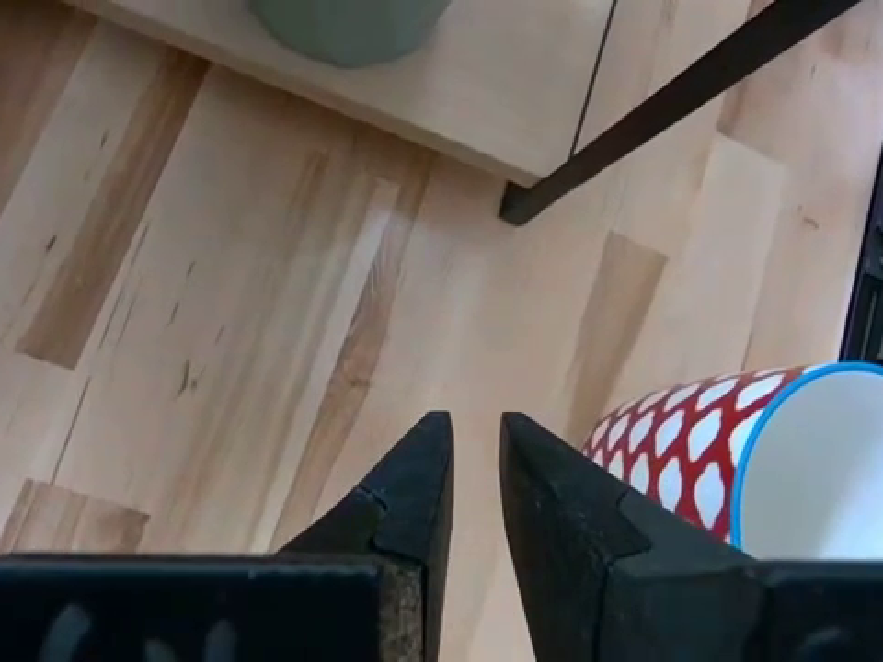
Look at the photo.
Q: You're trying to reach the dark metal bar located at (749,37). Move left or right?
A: right
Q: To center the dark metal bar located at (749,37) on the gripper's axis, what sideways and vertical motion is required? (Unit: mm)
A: right by 56 millimetres and up by 72 millimetres
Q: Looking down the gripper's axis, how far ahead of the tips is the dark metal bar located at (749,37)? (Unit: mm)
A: 40 millimetres
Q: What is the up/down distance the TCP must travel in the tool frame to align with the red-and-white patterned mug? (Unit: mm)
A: down by 53 millimetres
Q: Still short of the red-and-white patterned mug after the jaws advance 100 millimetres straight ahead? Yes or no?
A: no
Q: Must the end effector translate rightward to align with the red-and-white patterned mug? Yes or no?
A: yes
